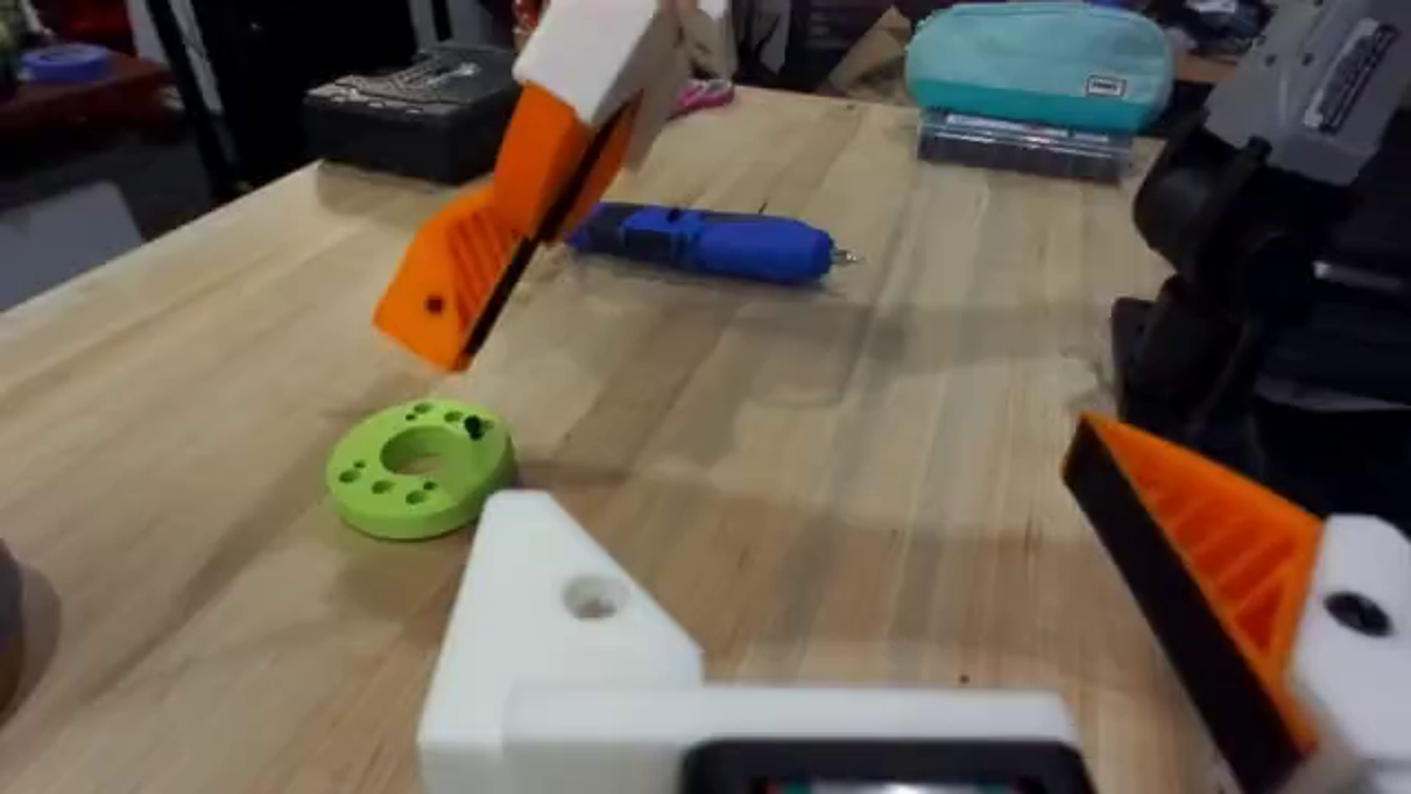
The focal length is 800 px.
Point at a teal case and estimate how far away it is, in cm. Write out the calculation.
Position in the image: (1061, 65)
Endpoints: (910, 44), (1172, 77)
Apparent size = √((1172 − 910)² + (77 − 44)²) = 264 px
Physical size ≈ 23.3 cm
Distance = focal length × physical size ÷ apparent size = 800 × 23.3 ÷ 264 = 70.6 cm
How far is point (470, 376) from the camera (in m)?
0.49
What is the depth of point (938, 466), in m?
0.42
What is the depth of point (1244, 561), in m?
0.18
